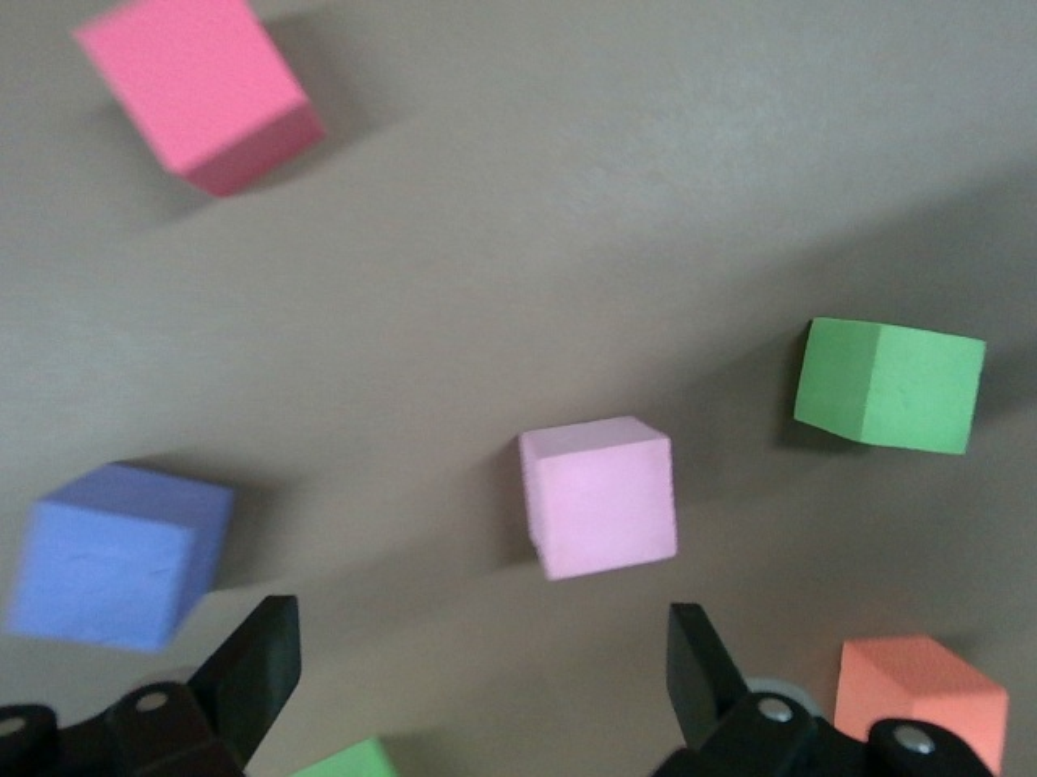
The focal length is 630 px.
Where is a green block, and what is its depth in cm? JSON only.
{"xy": [888, 381], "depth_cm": 31.2}
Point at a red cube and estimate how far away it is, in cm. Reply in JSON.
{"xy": [196, 83], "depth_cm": 24.2}
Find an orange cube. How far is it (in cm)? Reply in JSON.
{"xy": [921, 698], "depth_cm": 33.1}
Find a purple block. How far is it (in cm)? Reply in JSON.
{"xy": [115, 556], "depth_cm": 26.2}
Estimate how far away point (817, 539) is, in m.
0.382
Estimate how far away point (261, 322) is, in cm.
31.5
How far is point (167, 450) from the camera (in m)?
0.317
